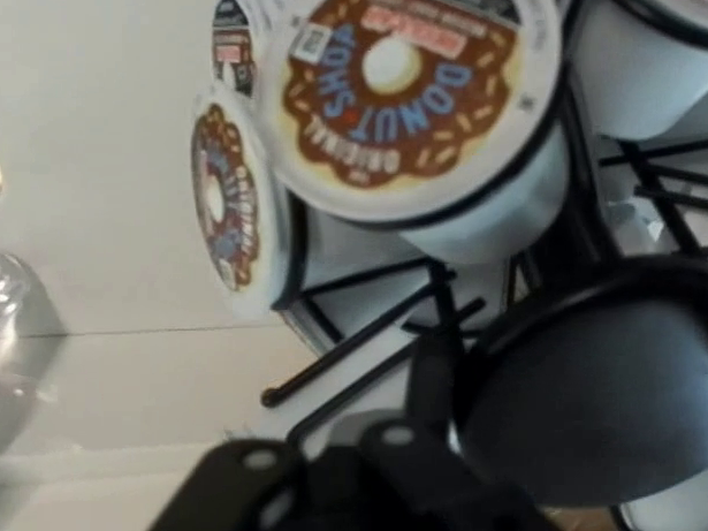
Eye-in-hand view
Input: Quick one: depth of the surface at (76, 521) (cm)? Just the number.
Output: 50.6
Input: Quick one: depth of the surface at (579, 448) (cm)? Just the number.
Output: 16.4
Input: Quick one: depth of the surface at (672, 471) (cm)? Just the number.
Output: 17.0
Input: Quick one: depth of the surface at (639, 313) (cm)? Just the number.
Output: 14.7
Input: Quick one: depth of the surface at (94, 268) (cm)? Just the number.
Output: 55.6
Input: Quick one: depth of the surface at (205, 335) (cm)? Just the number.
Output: 59.1
